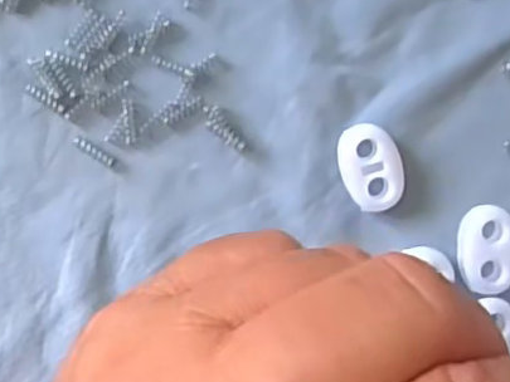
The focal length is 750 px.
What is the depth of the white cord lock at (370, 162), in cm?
19.2
